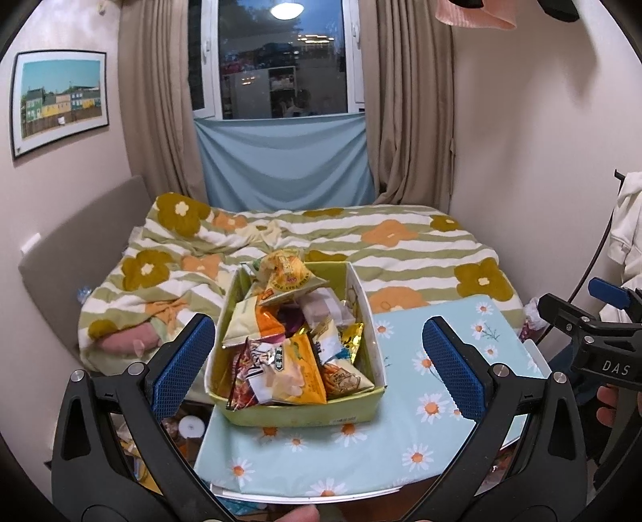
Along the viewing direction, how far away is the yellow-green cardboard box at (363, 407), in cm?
~29.5 cm

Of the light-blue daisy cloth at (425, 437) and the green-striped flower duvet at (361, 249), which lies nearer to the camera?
The light-blue daisy cloth

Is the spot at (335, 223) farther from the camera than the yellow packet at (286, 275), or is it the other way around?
The spot at (335, 223)

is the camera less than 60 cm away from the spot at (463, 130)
Nope

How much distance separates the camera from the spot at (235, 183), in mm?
~1641 mm

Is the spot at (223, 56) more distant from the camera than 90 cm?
Yep

